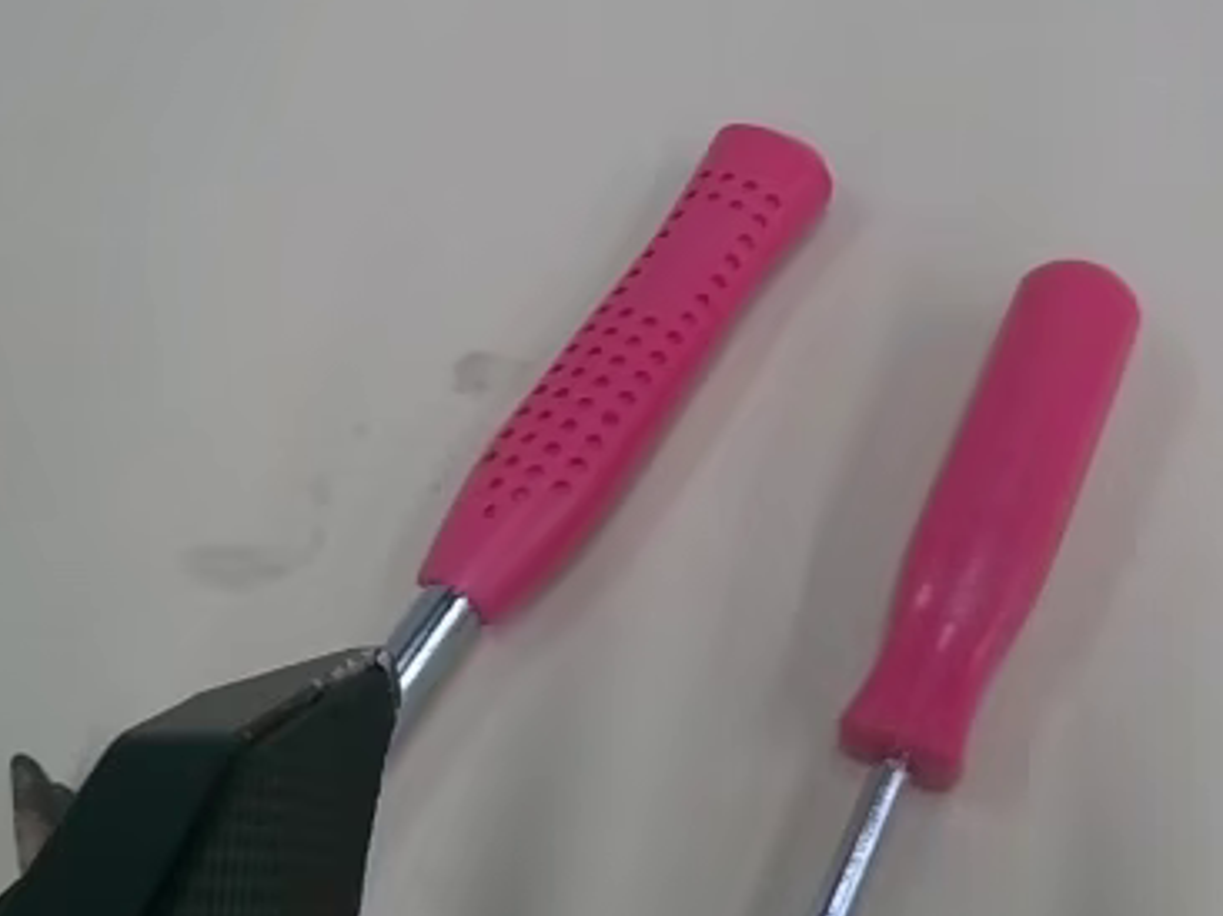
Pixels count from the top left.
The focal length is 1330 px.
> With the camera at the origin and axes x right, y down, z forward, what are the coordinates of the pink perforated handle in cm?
(4.0, -0.9, 18.4)
